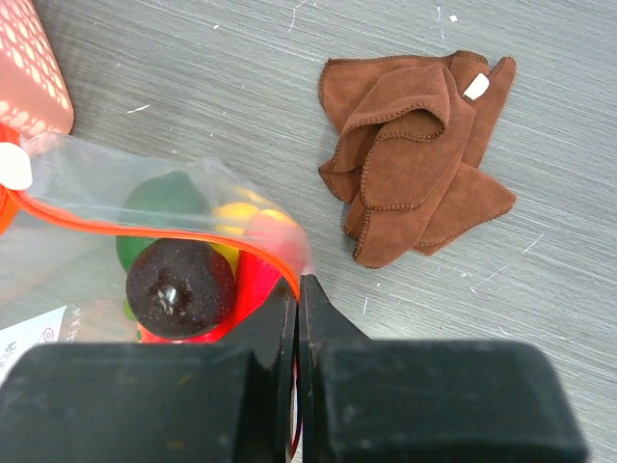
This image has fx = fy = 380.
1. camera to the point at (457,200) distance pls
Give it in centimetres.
Somewhere near 35.3 centimetres.
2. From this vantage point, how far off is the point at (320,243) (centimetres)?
I'd say 38.4 centimetres.
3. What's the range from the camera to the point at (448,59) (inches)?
Roughly 15.7 inches.
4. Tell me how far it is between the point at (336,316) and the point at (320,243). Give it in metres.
Roughly 0.286 metres.
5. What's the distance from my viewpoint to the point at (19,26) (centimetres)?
About 32.9 centimetres.
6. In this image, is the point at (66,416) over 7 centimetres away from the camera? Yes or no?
no
